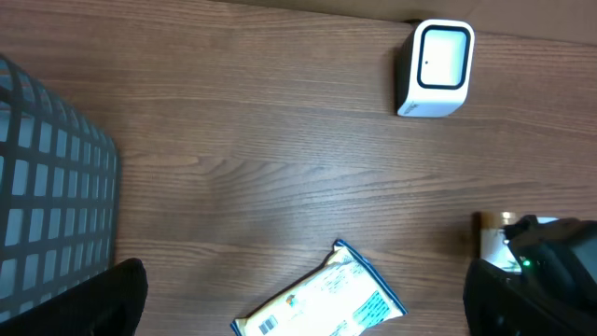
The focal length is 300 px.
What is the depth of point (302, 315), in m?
0.39
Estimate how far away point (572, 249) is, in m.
0.22
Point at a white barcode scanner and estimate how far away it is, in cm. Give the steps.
Pixel: (434, 60)
Edge pixels: (427, 117), (439, 19)
Size in pixels = √((439 - 427)² + (117 - 19)²) = 99 px
True size ≈ 13.7 cm
Depth = focal length × true size / size in pixels = 300 × 13.7 / 99 = 41.5 cm
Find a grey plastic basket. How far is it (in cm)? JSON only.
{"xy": [59, 153], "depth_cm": 26.8}
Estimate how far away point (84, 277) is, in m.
0.32
